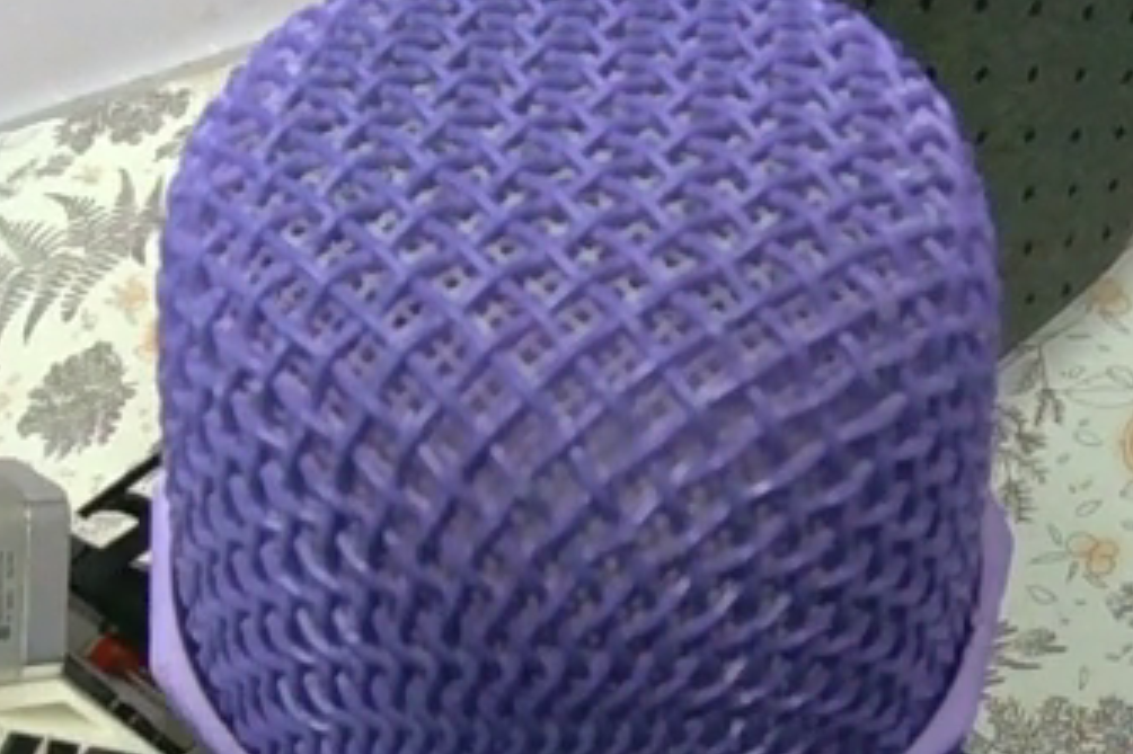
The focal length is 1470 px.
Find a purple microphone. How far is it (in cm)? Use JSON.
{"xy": [586, 535], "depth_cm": 6.5}
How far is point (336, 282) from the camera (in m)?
0.07
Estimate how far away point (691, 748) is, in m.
0.07
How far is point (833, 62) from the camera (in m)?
0.07
